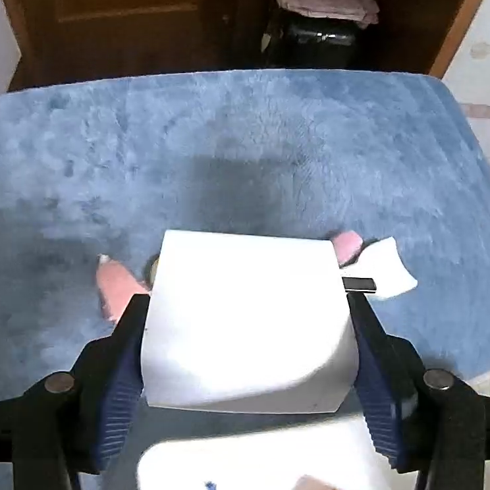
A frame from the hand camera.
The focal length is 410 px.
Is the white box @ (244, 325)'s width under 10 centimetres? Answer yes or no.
yes
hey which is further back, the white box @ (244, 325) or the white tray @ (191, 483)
white tray
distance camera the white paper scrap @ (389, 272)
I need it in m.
0.347
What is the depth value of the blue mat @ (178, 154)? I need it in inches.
16.4
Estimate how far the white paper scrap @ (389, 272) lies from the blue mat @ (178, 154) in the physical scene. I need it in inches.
9.4
